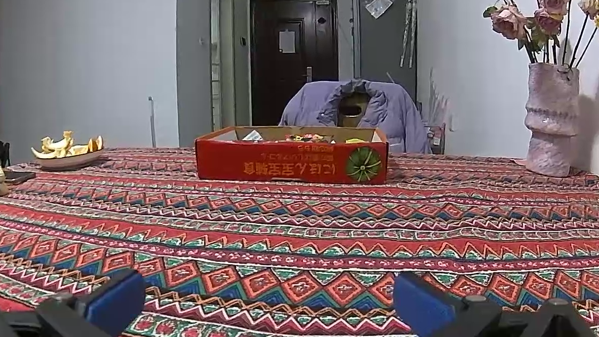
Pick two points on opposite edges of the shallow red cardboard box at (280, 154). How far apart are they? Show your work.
Real size ~ 32.7 cm
Edges: (195, 154), (390, 156)
Apparent size = sqrt((390 - 195)**2 + (156 - 154)**2) = 195 px
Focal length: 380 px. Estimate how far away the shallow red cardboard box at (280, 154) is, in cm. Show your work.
Distance from the camera = focal length * real size / apparent size = 380 * 32.7 / 195 = 63.7 cm
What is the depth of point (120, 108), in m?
3.139
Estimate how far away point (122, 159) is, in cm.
86.9
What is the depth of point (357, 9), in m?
2.986
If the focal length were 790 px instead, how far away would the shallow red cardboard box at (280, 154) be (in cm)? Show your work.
Distance from the camera = focal length * real size / apparent size = 790 * 32.7 / 195 = 132.5 cm
